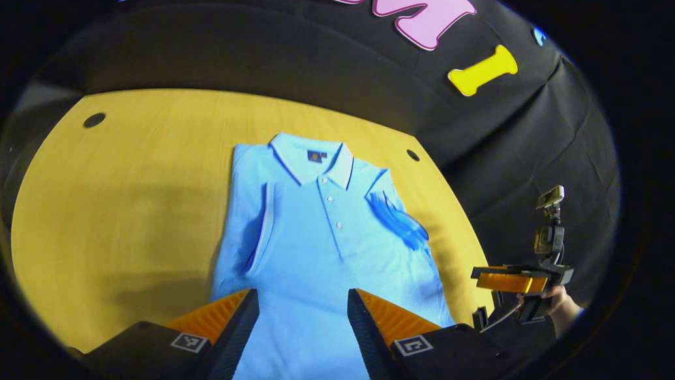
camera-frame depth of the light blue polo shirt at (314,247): 269 millimeters
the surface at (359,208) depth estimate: 364 millimeters
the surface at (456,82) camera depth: 465 millimeters
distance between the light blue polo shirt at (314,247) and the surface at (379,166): 310 millimeters
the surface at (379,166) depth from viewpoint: 503 millimeters
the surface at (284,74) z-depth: 365 millimeters
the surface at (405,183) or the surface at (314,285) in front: The surface at (314,285)
